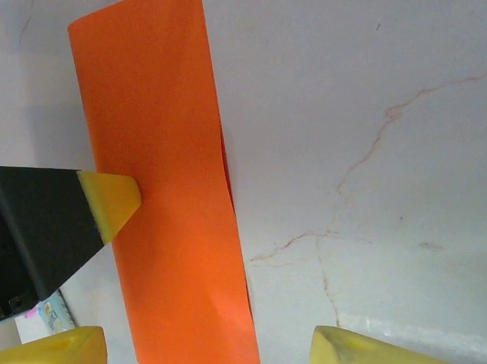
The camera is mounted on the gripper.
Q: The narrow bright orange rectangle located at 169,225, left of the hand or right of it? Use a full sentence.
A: With the gripper as reference, the narrow bright orange rectangle located at 169,225 sits to the left.
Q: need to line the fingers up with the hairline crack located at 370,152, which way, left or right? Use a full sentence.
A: Horizontally, the hairline crack located at 370,152 is offset from the gripper to the right.
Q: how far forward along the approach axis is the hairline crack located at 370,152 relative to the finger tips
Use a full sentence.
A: Along the tool axis, the hairline crack located at 370,152 sits beyond the tool tip by 3.8 centimetres.
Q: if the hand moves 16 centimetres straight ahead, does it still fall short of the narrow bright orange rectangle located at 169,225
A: No
